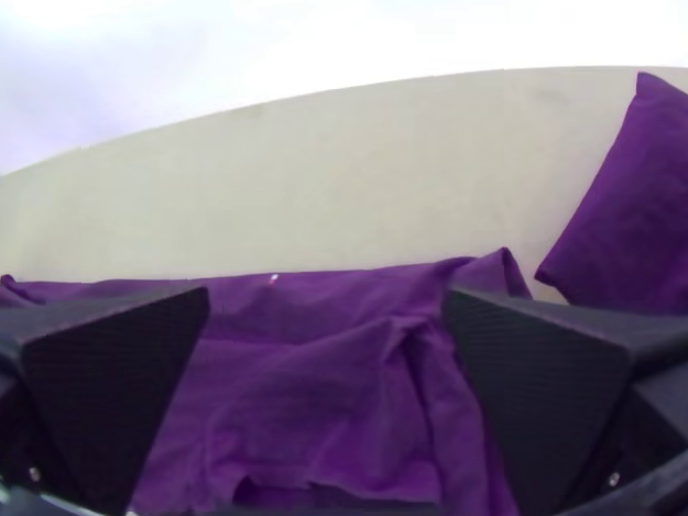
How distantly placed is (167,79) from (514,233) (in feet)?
1.652

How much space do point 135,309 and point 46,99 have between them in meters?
0.716

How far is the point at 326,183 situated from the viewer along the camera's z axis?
30.8 cm

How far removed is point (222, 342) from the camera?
0.249 meters

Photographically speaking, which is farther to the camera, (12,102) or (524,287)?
(12,102)

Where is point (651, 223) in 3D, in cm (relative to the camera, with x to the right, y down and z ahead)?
(18.6, -1.2, 17.2)

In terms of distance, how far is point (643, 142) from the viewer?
18.1cm

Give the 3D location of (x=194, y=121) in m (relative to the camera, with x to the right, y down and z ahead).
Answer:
(-0.171, -0.151, 0.385)

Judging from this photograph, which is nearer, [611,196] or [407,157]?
[611,196]

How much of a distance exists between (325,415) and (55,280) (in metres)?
0.355

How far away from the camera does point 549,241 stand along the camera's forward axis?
24.4cm

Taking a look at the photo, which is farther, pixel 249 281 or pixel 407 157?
pixel 407 157

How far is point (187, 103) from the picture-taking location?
51.9cm

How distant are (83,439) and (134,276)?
12.20 inches

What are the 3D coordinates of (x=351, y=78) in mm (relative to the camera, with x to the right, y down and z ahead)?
(12, -239, 466)

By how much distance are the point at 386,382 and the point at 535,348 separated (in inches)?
5.71

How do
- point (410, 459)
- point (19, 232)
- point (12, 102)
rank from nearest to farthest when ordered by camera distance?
point (410, 459) → point (19, 232) → point (12, 102)

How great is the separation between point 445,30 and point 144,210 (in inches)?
15.83

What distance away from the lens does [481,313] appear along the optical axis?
0.283ft

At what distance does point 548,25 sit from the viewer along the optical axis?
35.3cm

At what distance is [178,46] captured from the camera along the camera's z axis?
1.364 ft

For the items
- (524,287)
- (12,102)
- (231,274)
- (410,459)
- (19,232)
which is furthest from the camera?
(12,102)

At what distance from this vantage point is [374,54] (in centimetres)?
42.6
